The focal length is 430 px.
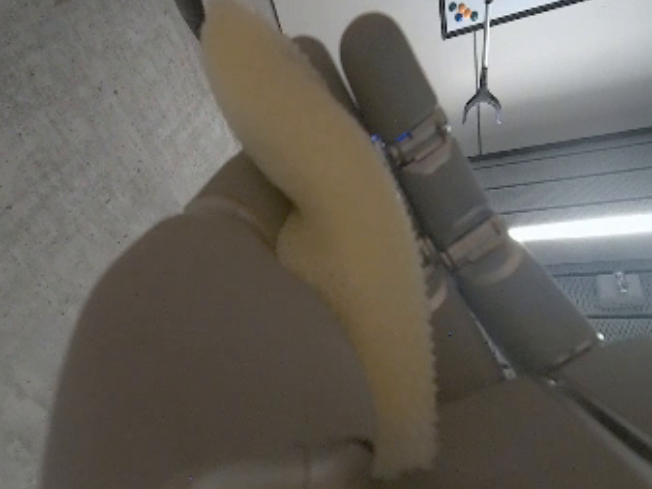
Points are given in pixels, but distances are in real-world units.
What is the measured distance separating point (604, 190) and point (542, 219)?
280 millimetres

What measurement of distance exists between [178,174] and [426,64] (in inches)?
55.41

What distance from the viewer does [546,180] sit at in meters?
2.132

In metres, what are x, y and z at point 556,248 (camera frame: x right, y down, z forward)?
(0.865, 0.025, 1.725)

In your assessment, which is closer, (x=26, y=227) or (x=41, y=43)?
(x=26, y=227)

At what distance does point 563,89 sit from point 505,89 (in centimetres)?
24.6

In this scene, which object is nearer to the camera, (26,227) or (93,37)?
(26,227)

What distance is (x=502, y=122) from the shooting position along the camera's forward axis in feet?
7.655

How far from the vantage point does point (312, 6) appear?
222.5 cm

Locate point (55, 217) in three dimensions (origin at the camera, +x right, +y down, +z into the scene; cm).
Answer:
(-64.4, -5.8, 97.5)

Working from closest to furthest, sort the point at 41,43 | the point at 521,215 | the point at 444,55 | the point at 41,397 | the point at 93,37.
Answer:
the point at 41,397 < the point at 41,43 < the point at 93,37 < the point at 521,215 < the point at 444,55

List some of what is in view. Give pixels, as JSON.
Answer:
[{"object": "sponge", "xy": [326, 219]}]

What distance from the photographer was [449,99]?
7.630ft

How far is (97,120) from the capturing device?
1.139 metres

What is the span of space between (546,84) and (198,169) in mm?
1670

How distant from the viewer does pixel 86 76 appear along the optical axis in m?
1.129

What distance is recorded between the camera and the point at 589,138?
7.459 ft

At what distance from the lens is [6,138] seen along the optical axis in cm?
90.0
